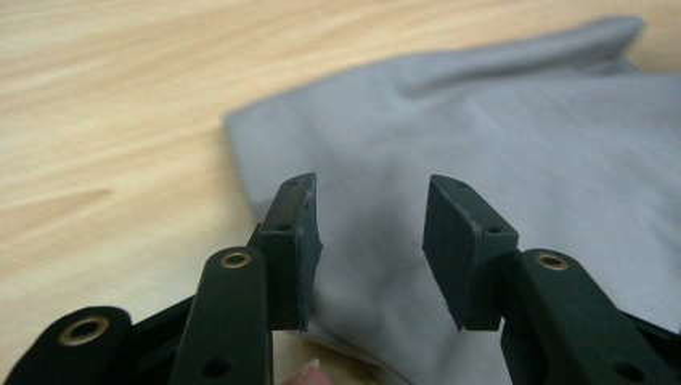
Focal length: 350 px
Query: Which of the spot at pixel (620, 166) or the spot at pixel (92, 36) is the shorter distance from the camera?
Result: the spot at pixel (620, 166)
Query: What's the straight distance from the spot at pixel (561, 257) over to the spot at pixel (225, 186)?
Result: roughly 12.0 centimetres
Query: Estimate the camera's range to the spot at pixel (532, 135).
Result: roughly 16.9 centimetres
Query: Give me the depth of the spot at pixel (561, 257).
Result: roughly 7.1 centimetres
